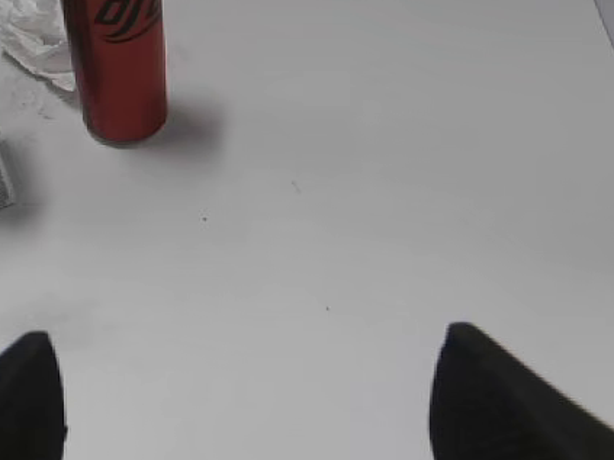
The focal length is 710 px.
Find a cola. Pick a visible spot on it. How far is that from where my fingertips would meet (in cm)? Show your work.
Where the fingertips would meet: at (253, 388), depth ≈ 12.1 cm
Cola: at (109, 28), depth ≈ 40.7 cm
Forward = object depth − fingertip depth = 40.7 − 12.1 = 28.6 cm
Right of the fingertips ≈ -8.4 cm
Down from the fingertips ≈ -14.6 cm
Distance = √(forward² + right² + down²) = √(28.6² + (-8.4)² + (-14.6)²) = 33.2 cm
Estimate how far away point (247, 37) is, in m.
0.55
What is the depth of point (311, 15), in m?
0.57
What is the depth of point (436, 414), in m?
0.12
